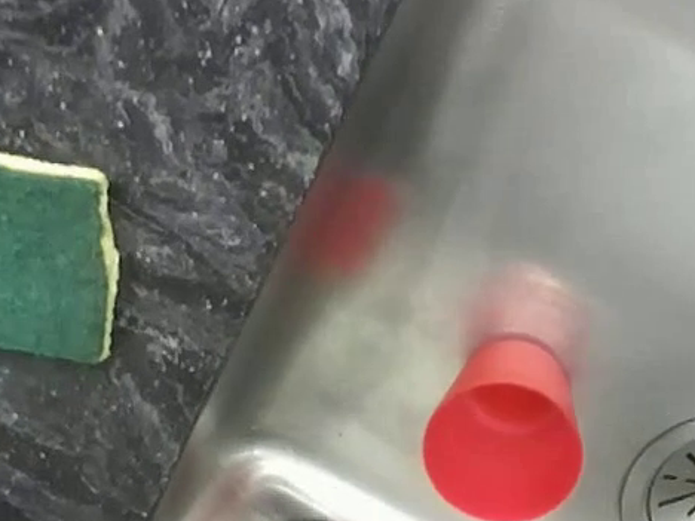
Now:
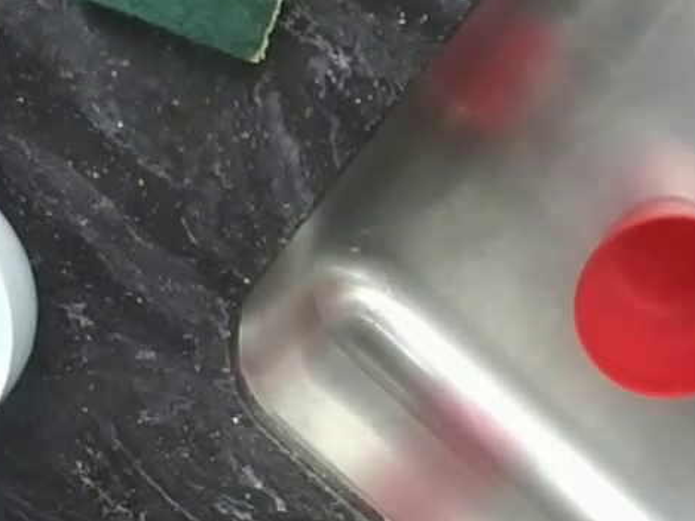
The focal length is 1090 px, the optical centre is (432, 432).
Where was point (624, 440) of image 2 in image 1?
out of view
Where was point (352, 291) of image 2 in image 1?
[260, 468]
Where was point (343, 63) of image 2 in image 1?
[173, 343]
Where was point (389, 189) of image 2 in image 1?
[269, 376]
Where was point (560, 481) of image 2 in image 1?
out of view
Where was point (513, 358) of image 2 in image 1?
[407, 490]
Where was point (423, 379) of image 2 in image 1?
out of view
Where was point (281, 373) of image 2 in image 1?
out of view
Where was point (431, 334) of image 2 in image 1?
[333, 486]
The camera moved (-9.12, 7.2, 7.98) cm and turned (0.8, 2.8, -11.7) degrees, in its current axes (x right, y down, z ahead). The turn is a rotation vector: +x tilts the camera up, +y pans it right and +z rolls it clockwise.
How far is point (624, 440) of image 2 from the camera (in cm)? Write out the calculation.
In image 1: out of view, so can't triangulate
Depth by eye ≈ 54.6 cm
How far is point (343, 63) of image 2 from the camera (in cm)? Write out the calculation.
In image 1: (173, 343)
Lens distortion: small
With the camera's turn undone = (173, 343) rotated by (-0.8, -2.8, 11.7) degrees = (139, 301)
Disparity in y = 301 − 63 = 238 px
Pixels from centre = 301 − 432 = -131 px
Depth = (focal length × move down − pixels from centre × move ahead) ÷ disparity = (1090 × 7.2 − (-131) × 7.98) ÷ 238 = (7848 − (-1045.38)) ÷ 238 = 8893.38 ÷ 238 = 37.4 cm
